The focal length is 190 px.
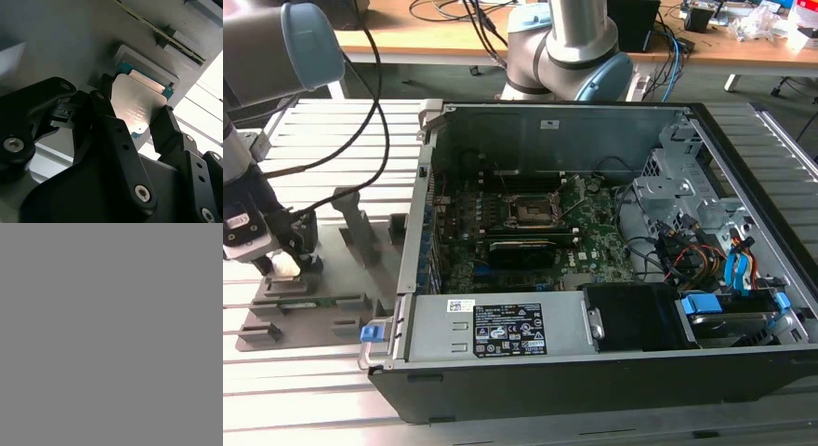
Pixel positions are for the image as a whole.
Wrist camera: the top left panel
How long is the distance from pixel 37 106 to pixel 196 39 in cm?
13.2

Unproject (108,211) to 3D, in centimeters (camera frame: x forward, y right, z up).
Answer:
(6.2, -0.1, -3.2)

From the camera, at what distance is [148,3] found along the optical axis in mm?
141

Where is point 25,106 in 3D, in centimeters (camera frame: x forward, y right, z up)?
(8.2, -3.6, 0.2)

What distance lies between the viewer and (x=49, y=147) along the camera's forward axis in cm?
21.2

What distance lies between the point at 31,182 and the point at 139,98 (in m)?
0.094

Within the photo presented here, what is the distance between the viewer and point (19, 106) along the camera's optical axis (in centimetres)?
8.0

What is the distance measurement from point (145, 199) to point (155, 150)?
76 millimetres

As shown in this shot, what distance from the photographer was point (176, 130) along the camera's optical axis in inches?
4.83

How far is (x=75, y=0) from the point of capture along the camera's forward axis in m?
0.143

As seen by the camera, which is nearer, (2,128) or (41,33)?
(2,128)

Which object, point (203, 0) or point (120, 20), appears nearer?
point (203, 0)

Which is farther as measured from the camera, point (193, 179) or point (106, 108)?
point (106, 108)

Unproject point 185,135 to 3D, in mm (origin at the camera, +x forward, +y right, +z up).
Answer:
(119, 47, -15)

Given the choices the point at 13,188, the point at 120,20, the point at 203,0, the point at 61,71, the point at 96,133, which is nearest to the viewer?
the point at 13,188

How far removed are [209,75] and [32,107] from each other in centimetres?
15.4

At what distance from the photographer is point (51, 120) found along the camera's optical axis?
0.105 metres

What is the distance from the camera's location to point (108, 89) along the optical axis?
0.125 metres

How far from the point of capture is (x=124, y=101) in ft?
0.458

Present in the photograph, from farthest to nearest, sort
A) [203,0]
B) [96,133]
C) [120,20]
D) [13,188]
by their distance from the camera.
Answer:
[120,20] → [203,0] → [96,133] → [13,188]

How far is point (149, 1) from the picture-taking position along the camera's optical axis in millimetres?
140

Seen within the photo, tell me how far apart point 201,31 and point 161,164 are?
0.377 feet
